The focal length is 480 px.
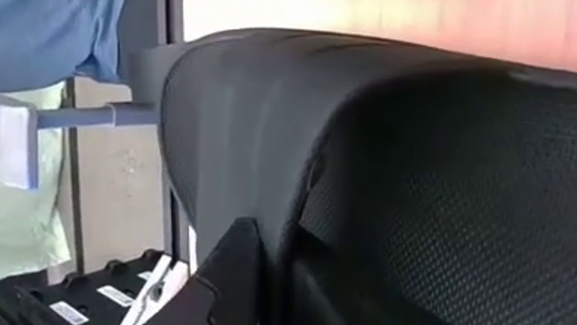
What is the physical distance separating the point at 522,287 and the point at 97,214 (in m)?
1.665

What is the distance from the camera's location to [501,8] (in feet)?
0.411

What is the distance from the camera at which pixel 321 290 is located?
7.3 cm

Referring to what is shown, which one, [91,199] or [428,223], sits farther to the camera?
[91,199]

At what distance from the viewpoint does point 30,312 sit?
1.160 ft

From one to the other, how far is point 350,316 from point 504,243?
7.1 centimetres

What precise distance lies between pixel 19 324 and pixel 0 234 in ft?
5.216

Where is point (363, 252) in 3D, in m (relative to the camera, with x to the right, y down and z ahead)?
(0.020, 0.025, 0.136)

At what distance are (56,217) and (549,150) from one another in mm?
1964

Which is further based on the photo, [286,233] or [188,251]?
[188,251]

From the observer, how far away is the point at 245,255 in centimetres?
8.3

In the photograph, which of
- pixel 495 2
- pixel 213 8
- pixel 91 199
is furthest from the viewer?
pixel 91 199

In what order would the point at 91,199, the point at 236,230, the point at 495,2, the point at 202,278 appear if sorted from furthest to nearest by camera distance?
the point at 91,199, the point at 495,2, the point at 236,230, the point at 202,278

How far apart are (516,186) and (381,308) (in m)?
0.067

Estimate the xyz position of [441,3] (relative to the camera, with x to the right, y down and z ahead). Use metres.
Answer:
(0.040, -0.043, 0.134)

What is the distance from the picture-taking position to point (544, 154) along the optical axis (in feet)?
0.377

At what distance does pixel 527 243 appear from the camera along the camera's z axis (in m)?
0.118

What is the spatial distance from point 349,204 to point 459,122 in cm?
3.5

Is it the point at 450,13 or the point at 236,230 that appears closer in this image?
the point at 236,230

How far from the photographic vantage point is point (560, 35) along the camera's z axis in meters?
0.119

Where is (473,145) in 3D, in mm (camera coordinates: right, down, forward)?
(44, -4, 122)

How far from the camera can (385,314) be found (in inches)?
2.60

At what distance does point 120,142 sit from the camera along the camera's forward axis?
1.457 metres
